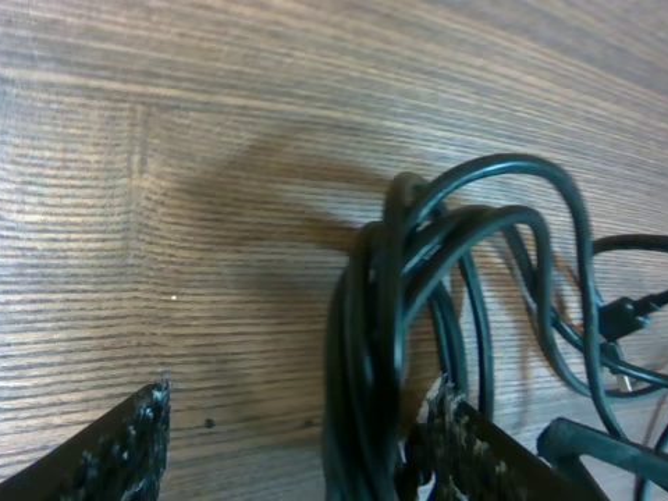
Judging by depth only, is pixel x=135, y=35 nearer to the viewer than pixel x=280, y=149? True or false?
True

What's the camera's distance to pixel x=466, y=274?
18.3 cm

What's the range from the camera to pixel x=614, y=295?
24.4 cm

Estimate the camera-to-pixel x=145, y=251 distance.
12.1 cm

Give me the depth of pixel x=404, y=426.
17.7 cm

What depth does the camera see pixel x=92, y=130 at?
11.1 cm

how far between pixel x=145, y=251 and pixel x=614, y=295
23.4 cm

